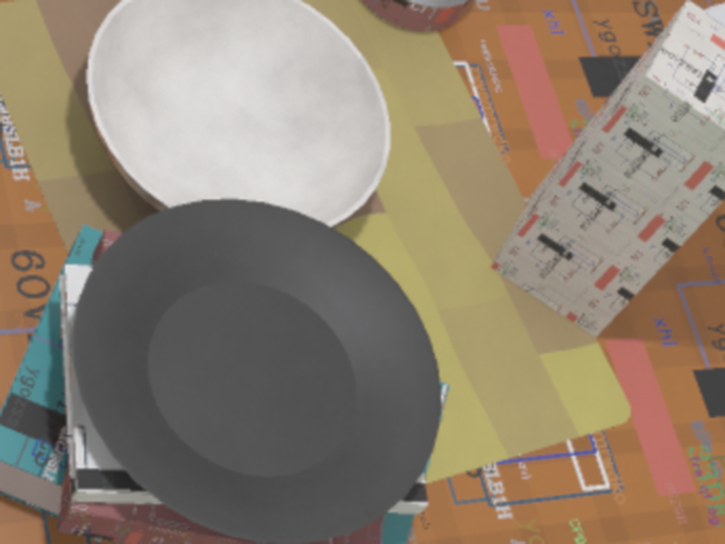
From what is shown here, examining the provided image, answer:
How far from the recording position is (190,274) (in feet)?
3.796

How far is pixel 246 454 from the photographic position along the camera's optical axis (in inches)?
44.03

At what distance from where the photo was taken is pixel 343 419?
45.28 inches

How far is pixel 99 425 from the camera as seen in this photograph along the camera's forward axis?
1.080 metres

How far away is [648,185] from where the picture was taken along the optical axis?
1226mm

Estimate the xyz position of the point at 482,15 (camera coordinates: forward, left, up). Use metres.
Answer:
(1.440, -0.079, 0.170)

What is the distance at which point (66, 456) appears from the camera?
1130 mm

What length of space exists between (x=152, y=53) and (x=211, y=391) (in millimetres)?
260

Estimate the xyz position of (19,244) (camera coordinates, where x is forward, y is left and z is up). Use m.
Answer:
(1.223, 0.190, 0.015)

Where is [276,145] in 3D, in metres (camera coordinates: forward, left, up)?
(1.317, 0.052, 0.076)

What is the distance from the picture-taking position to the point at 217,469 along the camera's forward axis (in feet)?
3.631

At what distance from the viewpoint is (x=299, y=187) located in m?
1.301

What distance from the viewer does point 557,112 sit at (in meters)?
1.421

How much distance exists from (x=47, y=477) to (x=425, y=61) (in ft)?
1.376
